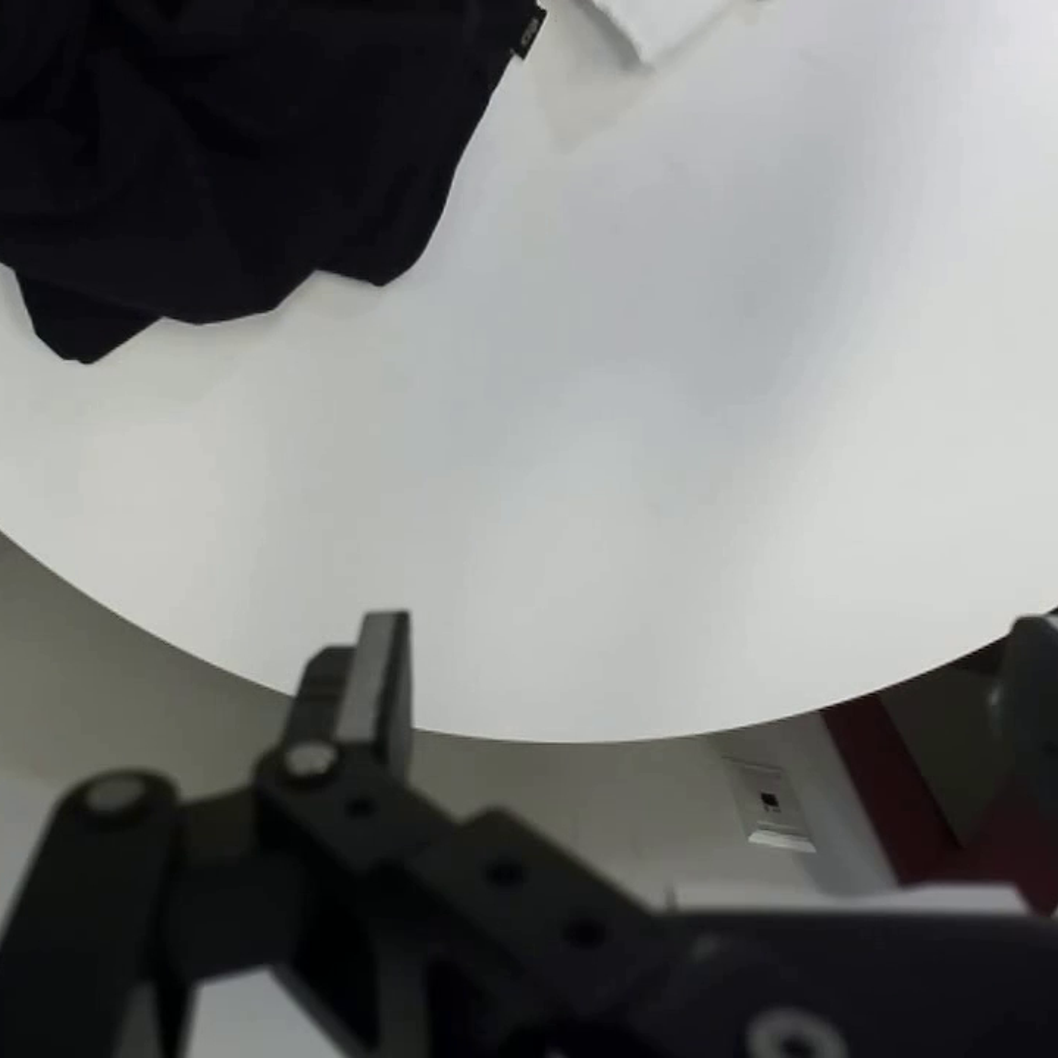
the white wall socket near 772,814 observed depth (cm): 106.1
